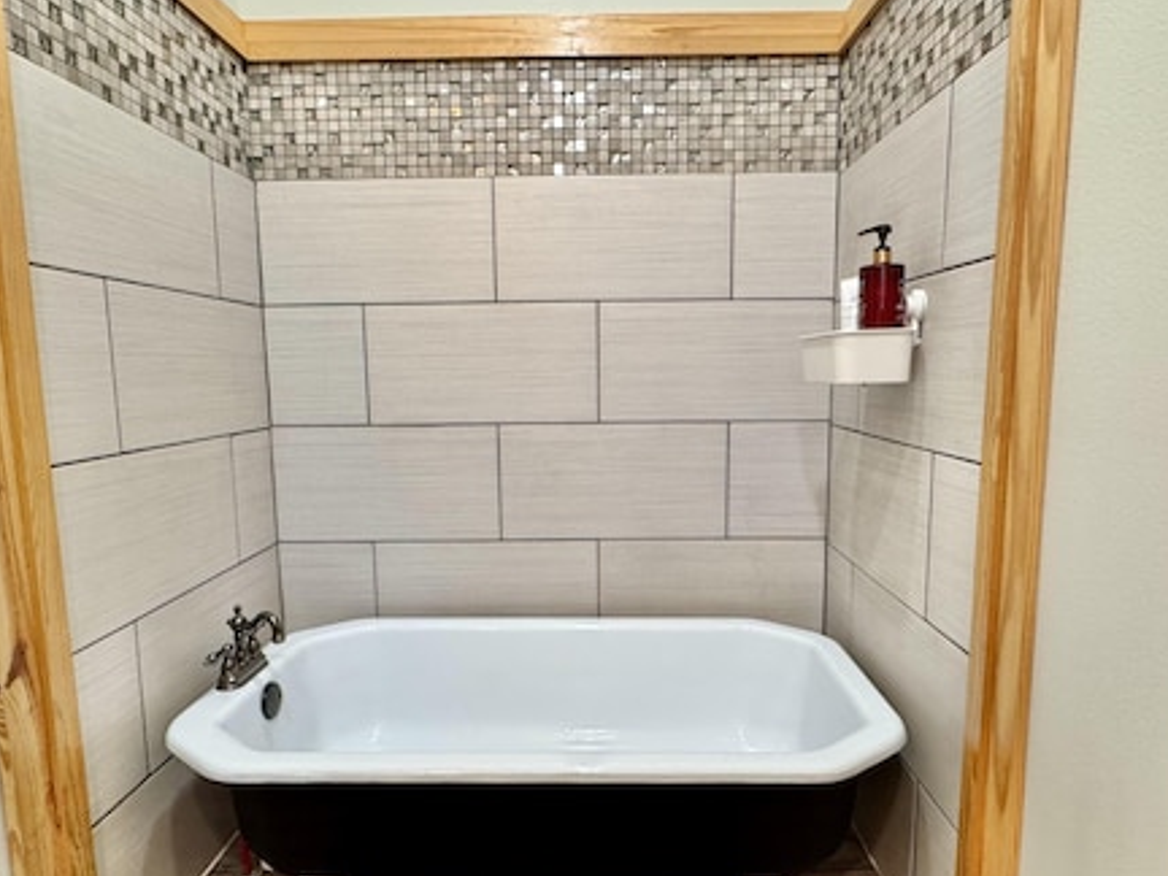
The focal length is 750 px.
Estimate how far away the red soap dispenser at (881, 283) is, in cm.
151.3
